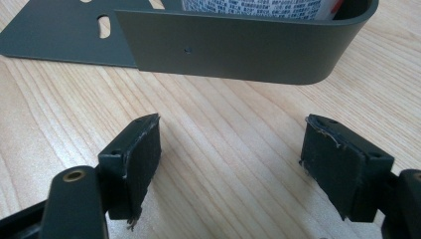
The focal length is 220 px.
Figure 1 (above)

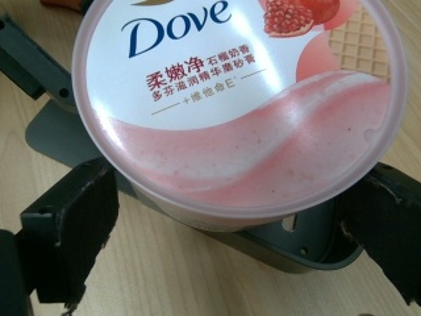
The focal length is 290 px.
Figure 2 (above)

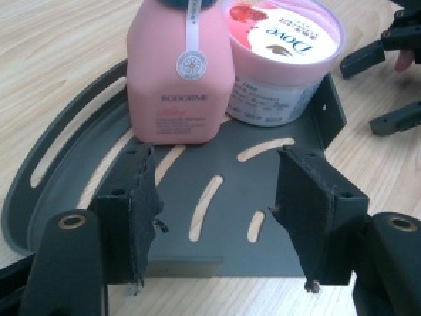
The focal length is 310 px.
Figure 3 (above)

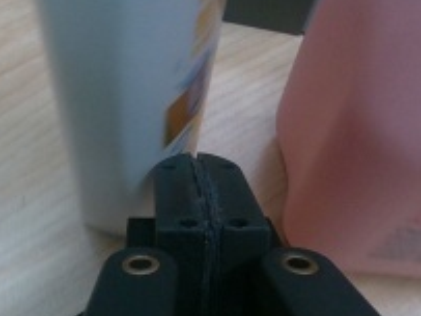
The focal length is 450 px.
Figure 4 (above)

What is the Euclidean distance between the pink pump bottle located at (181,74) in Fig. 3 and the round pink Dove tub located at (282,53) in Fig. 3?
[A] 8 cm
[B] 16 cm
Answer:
A
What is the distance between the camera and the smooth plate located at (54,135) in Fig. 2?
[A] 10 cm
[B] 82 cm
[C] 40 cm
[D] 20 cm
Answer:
D
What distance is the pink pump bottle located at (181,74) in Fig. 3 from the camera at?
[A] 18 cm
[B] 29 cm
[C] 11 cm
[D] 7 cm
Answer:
A
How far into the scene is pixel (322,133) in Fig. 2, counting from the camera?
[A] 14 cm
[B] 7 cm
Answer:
B
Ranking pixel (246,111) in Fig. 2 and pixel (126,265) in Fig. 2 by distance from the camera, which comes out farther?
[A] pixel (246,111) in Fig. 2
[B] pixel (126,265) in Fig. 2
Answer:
B
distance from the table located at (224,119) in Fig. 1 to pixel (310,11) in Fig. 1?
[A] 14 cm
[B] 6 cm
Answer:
B
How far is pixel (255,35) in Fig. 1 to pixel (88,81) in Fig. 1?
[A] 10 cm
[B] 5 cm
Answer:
A
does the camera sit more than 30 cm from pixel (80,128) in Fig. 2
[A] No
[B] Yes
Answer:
A
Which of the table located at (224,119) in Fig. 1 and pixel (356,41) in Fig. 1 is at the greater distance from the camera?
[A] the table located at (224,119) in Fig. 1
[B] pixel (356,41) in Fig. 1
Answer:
B
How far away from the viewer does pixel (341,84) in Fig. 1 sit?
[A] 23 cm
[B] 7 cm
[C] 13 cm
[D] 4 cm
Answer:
C
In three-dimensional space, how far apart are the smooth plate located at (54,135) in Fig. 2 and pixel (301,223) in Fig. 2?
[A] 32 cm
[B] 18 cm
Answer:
B
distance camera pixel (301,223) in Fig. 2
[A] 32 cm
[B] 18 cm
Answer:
B
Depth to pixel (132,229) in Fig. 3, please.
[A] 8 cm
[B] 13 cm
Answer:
A
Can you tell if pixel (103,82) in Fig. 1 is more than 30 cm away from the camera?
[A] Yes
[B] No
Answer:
B
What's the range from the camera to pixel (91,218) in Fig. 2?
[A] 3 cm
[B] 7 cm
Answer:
B
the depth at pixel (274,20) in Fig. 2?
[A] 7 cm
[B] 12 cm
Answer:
A
